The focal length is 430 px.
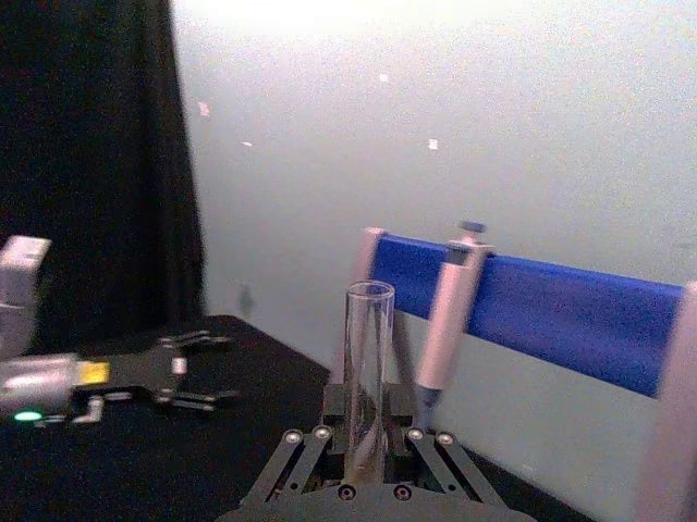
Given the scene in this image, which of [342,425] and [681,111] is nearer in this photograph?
[342,425]

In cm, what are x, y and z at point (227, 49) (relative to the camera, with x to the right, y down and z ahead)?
(-22.4, -40.0, 80.2)

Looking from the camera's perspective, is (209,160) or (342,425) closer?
(342,425)

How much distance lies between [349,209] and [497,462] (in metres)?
0.374

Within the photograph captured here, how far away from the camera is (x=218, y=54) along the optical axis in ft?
2.725

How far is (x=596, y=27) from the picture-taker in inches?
13.84

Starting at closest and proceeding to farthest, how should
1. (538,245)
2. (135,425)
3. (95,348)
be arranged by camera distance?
(538,245) → (135,425) → (95,348)

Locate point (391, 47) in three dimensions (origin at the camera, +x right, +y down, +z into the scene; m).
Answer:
(0.055, -0.259, 0.515)

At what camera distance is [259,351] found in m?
0.774

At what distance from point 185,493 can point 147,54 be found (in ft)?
2.870

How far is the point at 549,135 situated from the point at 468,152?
8.7cm

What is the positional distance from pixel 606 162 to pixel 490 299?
0.160m

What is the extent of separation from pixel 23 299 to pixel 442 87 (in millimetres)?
442

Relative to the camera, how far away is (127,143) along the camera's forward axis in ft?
3.041

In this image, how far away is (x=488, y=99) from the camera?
43.3cm

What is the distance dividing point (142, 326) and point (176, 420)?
0.518 metres

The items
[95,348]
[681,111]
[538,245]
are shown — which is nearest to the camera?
[681,111]

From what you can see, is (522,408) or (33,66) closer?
(522,408)

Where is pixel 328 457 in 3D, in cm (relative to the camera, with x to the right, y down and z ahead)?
(-0.5, 6.0, 13.1)

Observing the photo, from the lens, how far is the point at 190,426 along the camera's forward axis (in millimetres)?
554

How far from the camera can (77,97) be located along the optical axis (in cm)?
85.5

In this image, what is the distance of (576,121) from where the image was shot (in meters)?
0.374

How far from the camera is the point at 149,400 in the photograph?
0.409m
